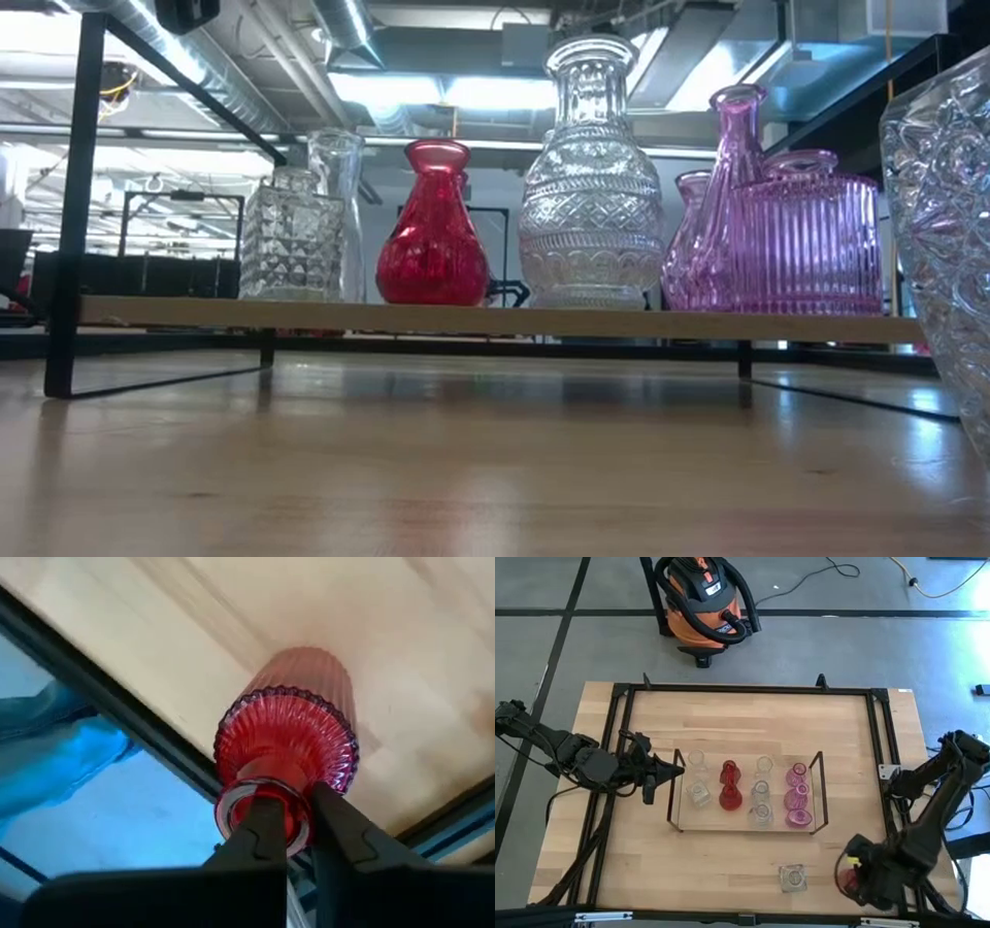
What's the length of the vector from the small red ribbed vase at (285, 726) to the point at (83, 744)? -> Roughly 71.2 centimeters
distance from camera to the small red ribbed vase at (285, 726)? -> Roughly 11.8 centimeters
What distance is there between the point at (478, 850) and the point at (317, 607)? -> Roughly 21.1 centimeters
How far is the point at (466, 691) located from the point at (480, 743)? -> Roughly 3.8 centimeters
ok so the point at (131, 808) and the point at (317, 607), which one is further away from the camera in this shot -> The point at (131, 808)
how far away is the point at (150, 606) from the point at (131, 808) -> Roughly 134.6 centimeters
